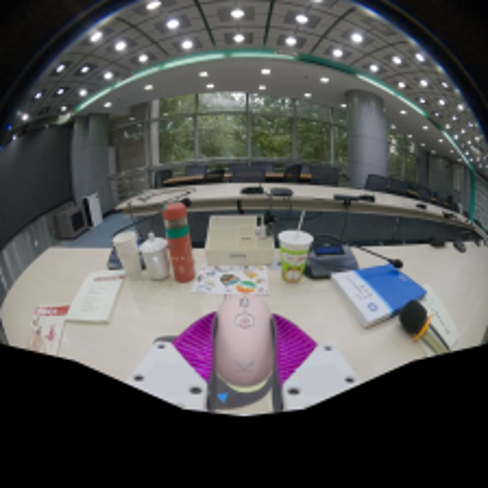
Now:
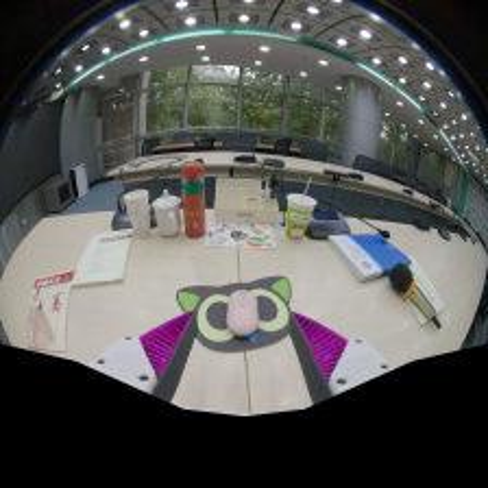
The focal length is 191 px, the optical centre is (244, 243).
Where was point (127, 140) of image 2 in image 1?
[142, 171]
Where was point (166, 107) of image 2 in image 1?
[179, 138]
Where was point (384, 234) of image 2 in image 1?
[396, 263]
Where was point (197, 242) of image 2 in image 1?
[184, 287]
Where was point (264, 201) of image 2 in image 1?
[260, 239]
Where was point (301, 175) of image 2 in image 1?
[311, 203]
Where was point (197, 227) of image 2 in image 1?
[184, 272]
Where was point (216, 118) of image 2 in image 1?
[230, 148]
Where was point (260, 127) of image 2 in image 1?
[273, 155]
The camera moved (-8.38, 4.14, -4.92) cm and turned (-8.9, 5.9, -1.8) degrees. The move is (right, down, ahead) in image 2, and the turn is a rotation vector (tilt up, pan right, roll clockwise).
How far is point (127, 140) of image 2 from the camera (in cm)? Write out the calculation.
Match in image 1: (142, 171)
Lens distortion: too large to triangulate
Depth ≈ 374.3 cm
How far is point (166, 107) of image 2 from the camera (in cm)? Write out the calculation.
Match in image 1: (179, 138)
Lens distortion: too large to triangulate
Depth ≈ 366.3 cm
